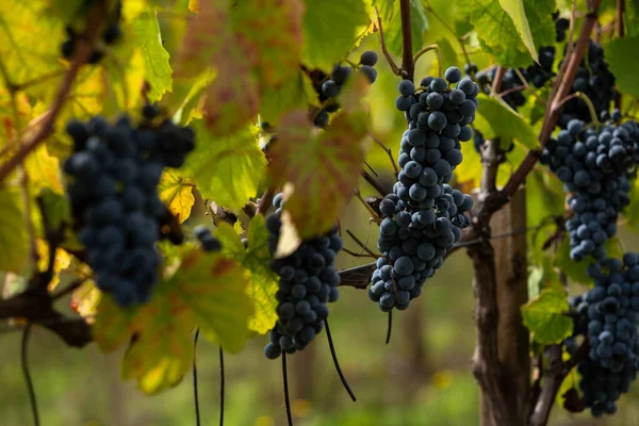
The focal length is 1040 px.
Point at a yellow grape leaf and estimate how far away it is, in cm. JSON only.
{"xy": [177, 318], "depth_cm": 61.6}
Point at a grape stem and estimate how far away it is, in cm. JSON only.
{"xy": [384, 46], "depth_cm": 88.2}
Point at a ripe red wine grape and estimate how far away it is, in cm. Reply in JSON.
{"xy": [424, 189], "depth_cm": 77.7}
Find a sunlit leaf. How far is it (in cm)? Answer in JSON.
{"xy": [317, 167], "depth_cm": 61.2}
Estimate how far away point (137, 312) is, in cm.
60.7
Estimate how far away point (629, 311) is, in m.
1.066
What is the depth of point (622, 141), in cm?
99.8
